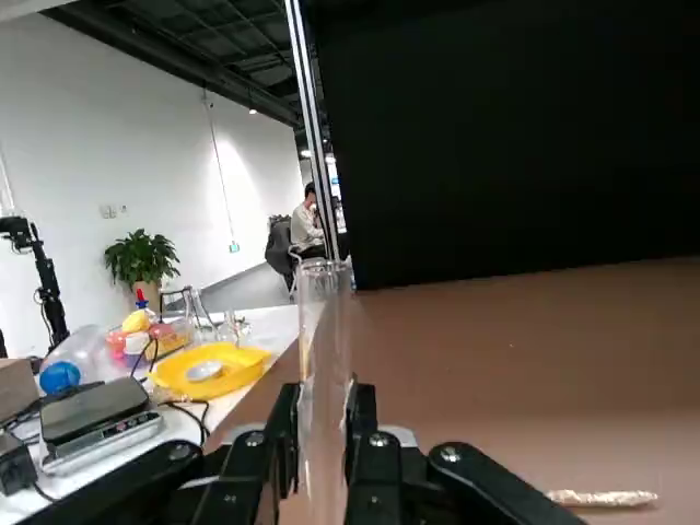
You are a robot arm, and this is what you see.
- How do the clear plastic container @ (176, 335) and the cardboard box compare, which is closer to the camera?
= cardboard box
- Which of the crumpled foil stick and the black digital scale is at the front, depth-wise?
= crumpled foil stick
